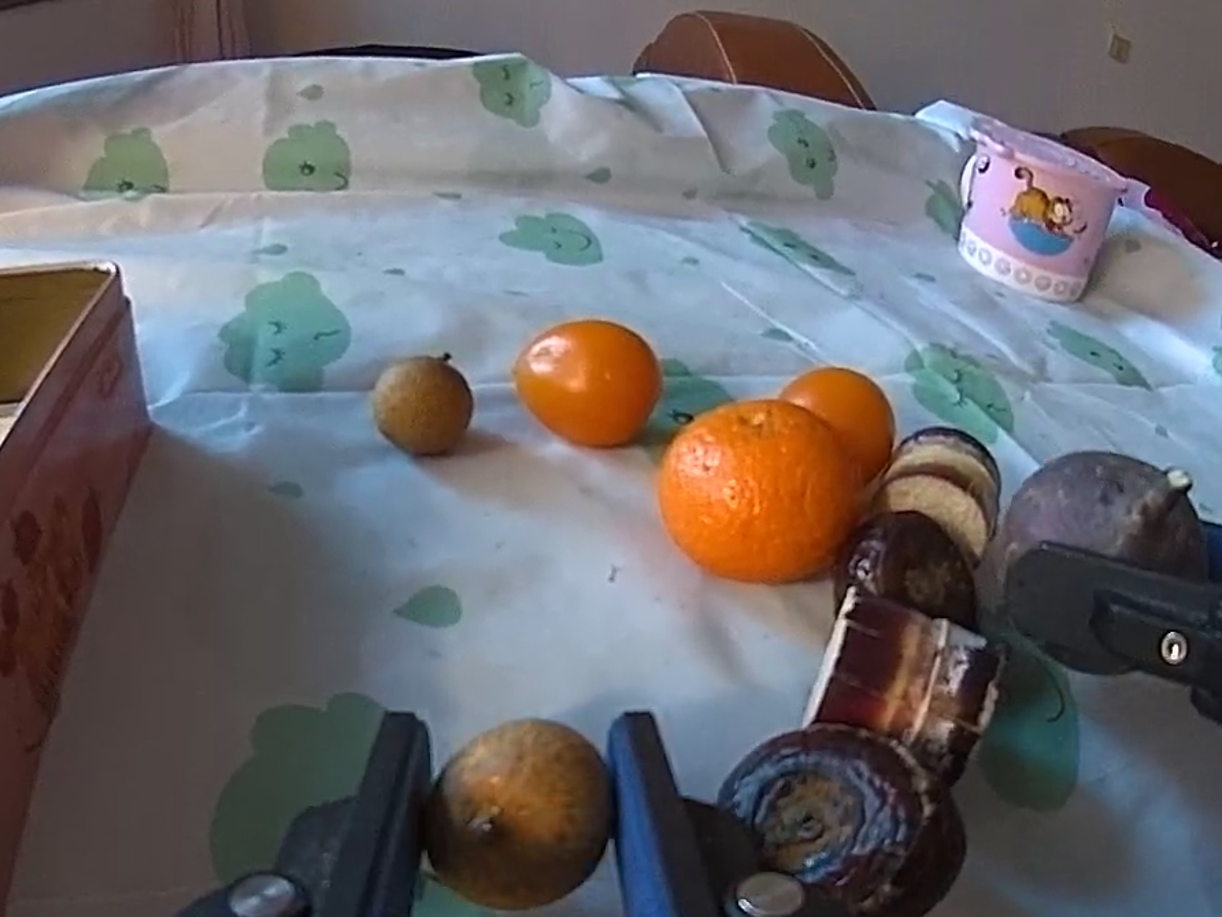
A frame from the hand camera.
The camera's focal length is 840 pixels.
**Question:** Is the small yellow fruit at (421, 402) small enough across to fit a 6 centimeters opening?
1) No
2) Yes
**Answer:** 2

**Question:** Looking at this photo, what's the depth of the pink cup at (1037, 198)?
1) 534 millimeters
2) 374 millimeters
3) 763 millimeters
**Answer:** 2

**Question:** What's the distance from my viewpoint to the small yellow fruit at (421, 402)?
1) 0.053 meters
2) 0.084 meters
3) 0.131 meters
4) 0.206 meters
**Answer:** 4

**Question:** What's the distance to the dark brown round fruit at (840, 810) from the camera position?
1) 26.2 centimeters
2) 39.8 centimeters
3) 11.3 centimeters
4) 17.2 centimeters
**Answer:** 3

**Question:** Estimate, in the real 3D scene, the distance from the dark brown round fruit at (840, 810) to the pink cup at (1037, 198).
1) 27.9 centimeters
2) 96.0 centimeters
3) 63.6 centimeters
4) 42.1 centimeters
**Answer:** 4

